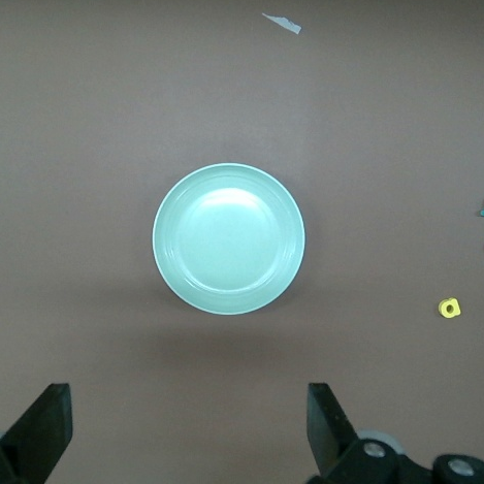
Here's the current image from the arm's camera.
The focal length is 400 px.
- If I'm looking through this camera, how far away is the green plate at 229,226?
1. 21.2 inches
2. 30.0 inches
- 1. 21.2 inches
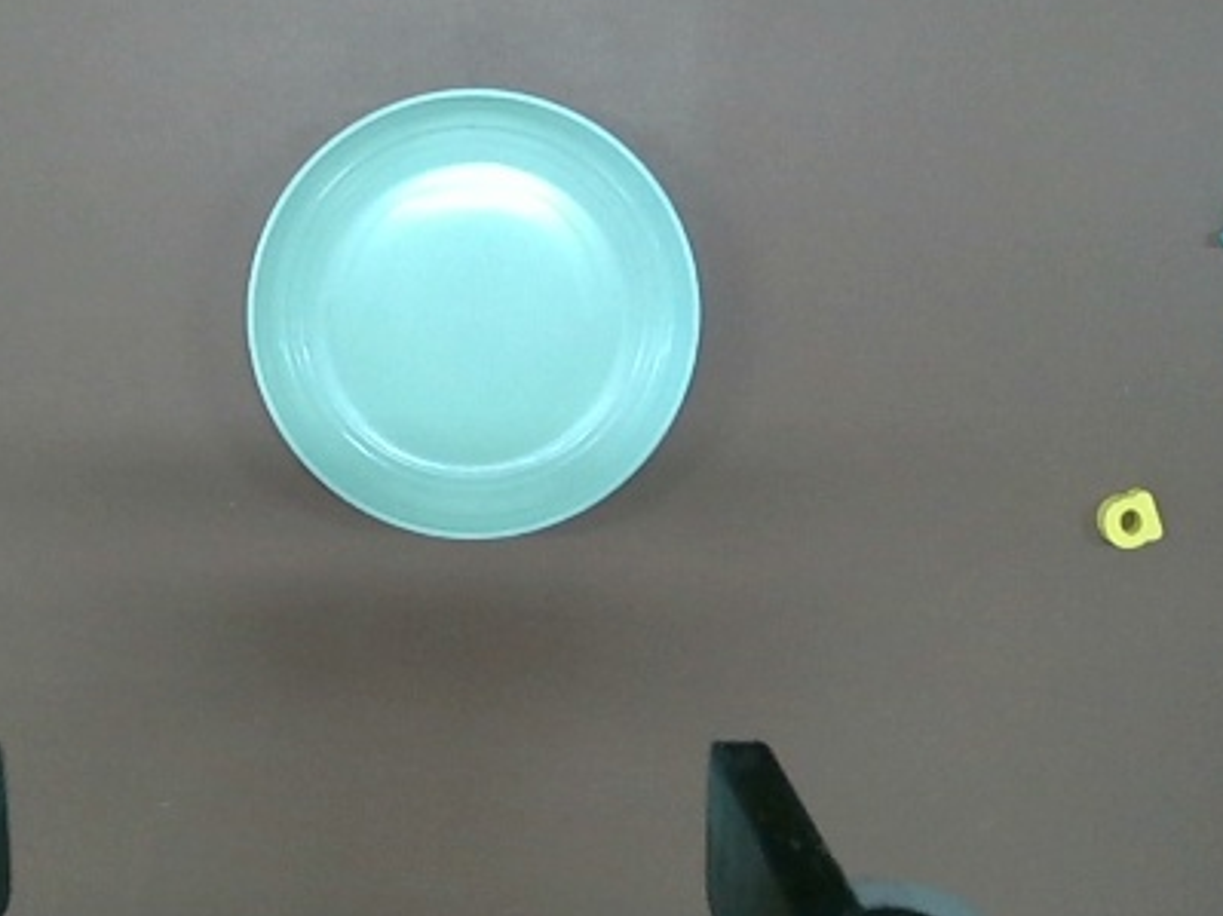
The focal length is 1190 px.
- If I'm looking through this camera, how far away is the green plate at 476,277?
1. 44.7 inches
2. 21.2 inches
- 2. 21.2 inches
